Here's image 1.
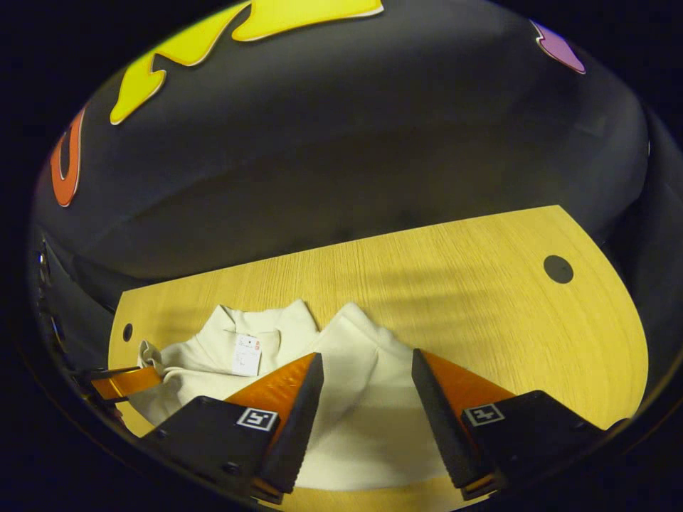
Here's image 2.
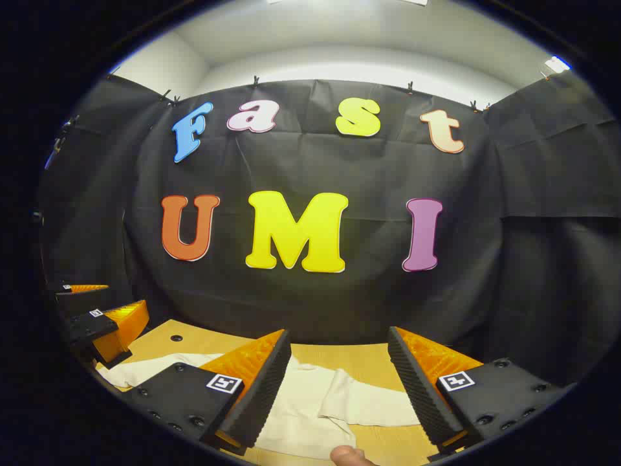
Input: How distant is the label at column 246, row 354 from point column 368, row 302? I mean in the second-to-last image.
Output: The straight-line distance between point column 368, row 302 and the label at column 246, row 354 is 18.4 centimetres.
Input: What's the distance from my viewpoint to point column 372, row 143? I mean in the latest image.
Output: Point column 372, row 143 has a depth from the camera of 74.9 centimetres.
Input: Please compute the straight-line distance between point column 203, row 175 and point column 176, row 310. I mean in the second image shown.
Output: A straight line from point column 203, row 175 to point column 176, row 310 would be 71.5 centimetres long.
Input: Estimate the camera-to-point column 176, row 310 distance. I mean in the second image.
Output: Seen from the camera, point column 176, row 310 lies at a depth of 77.8 centimetres.
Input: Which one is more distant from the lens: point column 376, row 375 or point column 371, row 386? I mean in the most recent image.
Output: Between point column 371, row 386 and point column 376, row 375, the one that lies farther from the camera is point column 376, row 375.
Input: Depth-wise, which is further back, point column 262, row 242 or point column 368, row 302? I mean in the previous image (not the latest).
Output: Looking at point column 262, row 242 and point column 368, row 302, the one further back is point column 262, row 242.
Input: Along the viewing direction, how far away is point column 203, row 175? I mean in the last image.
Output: The range from the camera to point column 203, row 175 is 76.6 centimetres.
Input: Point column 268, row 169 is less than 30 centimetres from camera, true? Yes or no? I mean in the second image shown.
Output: No.
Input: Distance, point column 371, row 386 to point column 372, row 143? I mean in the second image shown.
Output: Point column 371, row 386 and point column 372, row 143 sit about 99.4 centimetres from each other.
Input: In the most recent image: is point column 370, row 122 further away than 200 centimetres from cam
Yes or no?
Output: No.
